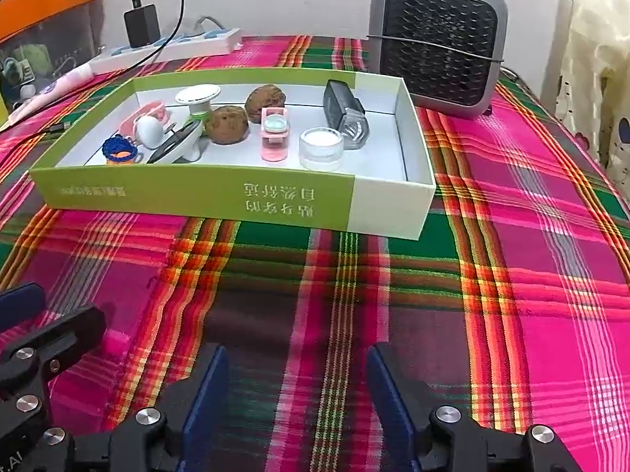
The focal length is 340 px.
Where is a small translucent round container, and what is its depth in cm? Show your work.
Location: (322, 146)
Edges: (298, 149), (343, 149)
Size in pixels = 343 - 298 = 45 px
True size: about 2.7 cm
Depth = focal length * true size / size in pixels = 340 * 2.7 / 45 = 20.4 cm
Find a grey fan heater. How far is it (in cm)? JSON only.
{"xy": [437, 25], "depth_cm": 19.7}
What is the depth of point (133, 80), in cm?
24.8
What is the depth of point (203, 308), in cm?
14.0
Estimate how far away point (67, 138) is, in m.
0.191
